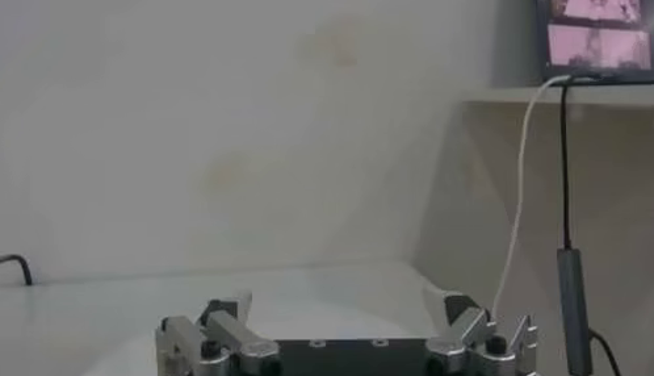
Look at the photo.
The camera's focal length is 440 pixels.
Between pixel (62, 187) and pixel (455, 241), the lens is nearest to pixel (62, 187).
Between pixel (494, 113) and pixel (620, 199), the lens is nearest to pixel (494, 113).
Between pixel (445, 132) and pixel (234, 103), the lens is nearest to pixel (234, 103).
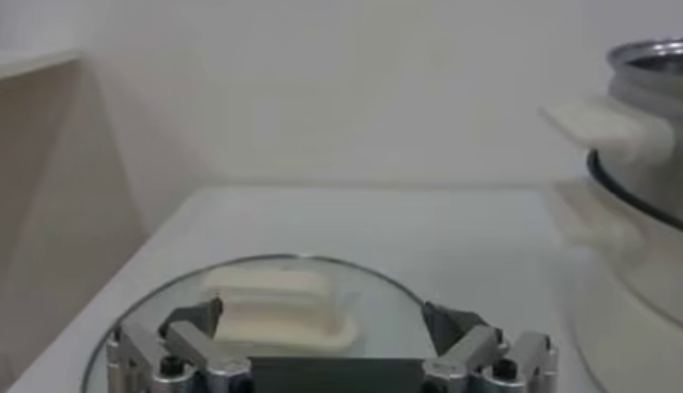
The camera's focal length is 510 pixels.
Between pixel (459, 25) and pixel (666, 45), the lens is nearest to pixel (666, 45).
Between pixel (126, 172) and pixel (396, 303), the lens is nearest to pixel (396, 303).
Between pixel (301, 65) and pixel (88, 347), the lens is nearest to pixel (88, 347).
